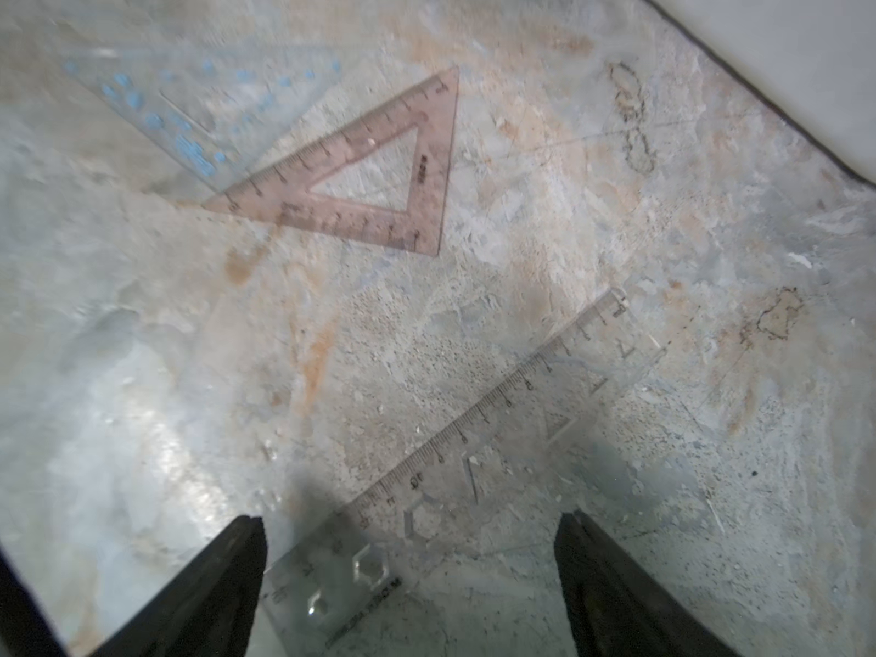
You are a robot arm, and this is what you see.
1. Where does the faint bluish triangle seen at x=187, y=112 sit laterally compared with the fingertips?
8.6 centimeters to the left
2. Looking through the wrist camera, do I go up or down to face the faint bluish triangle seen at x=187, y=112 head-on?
up
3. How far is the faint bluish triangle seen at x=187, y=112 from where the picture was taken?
14.4 centimeters
